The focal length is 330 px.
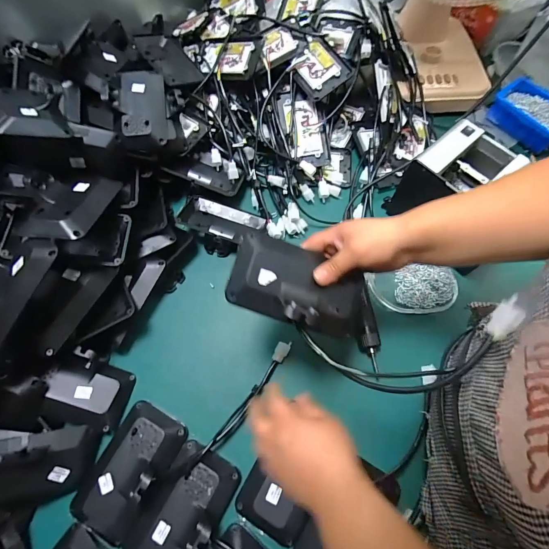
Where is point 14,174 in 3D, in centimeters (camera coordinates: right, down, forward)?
(-39.4, -15.1, 49.5)

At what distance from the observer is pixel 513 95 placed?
0.685 metres

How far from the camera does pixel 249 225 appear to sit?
2.027 ft

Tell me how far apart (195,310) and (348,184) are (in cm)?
37.7

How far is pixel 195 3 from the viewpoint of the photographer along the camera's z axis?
0.848 m

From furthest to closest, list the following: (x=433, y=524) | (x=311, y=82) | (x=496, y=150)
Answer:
(x=311, y=82), (x=496, y=150), (x=433, y=524)

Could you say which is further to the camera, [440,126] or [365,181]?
[440,126]

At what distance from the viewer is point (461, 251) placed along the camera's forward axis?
351 mm

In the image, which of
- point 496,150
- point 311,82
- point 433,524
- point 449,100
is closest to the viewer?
point 433,524

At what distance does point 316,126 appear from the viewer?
626mm

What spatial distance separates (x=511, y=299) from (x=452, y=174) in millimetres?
371

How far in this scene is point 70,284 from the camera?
0.466m

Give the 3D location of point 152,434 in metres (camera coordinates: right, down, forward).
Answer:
(-0.170, 0.224, 0.459)

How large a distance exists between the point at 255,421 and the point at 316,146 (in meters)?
0.494

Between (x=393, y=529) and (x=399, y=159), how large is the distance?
0.595m

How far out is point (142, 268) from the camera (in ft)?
1.755

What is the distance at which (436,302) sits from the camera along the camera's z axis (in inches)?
21.48

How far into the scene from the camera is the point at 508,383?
27.0 cm

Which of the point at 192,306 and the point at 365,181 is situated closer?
the point at 192,306

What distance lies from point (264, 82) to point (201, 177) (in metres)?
0.238

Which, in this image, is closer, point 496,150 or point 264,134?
point 496,150

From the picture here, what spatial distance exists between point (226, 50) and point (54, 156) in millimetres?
392

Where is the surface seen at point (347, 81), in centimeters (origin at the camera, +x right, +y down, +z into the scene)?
(14.1, -37.2, 62.9)
